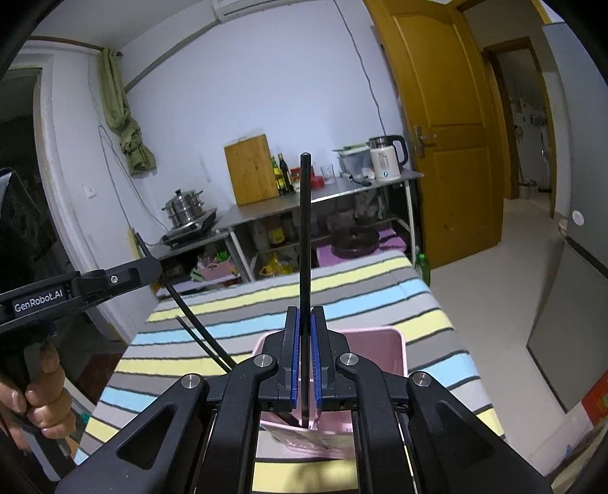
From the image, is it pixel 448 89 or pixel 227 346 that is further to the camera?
pixel 448 89

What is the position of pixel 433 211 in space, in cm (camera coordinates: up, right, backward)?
(27.4, 83.2, -130.4)

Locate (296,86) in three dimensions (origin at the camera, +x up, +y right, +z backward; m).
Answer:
(1.136, -0.039, -1.281)

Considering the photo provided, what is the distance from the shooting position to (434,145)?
1121mm

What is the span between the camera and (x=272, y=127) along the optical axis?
1.41m

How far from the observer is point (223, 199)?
1609mm

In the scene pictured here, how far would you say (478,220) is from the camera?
1.35 m

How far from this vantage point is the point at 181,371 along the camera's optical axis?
0.39 metres

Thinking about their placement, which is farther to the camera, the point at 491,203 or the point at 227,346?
the point at 491,203

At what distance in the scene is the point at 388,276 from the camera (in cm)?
49.4

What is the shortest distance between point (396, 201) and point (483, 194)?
2.282 feet

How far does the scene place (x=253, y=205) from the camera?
4.873ft

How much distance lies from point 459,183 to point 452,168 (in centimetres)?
12.4

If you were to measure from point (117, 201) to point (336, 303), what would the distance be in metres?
1.53

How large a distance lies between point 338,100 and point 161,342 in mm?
1638

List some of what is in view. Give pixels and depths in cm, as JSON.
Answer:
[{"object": "pink basket", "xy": [384, 342], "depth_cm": 20.9}]

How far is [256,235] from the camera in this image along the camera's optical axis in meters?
1.55

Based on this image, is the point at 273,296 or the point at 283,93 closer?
the point at 273,296
